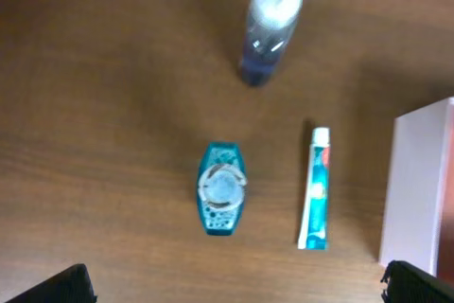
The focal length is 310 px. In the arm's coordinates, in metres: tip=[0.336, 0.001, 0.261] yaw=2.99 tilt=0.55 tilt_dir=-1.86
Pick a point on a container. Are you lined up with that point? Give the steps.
Container: pixel (412, 189)
Spot straight below the gripper: (225, 230)
Error right in the image ≈ 0.210 m
Error up in the image ≈ 0.036 m
Image right, in the arm's axes = (cos(yaw), sin(yaw)) = (cos(2.99), sin(2.99)) = (-0.989, 0.151)
Image up, in the arm's axes = (-sin(yaw), cos(yaw)) = (-0.151, -0.989)
Move = error right × image right + error up × image up = 0.210 × (-0.989, 0.151) + 0.036 × (-0.151, -0.989) = (-0.213, -0.004) m
Target = tip + move = (0.336, 0.001) + (-0.213, -0.004) = (0.123, -0.003) m
Distance to move = √((-0.213)² + (-0.004)²) = 0.213 m
Lined up (within 0.02 m)? 0.213 ≥ 0.02, so no
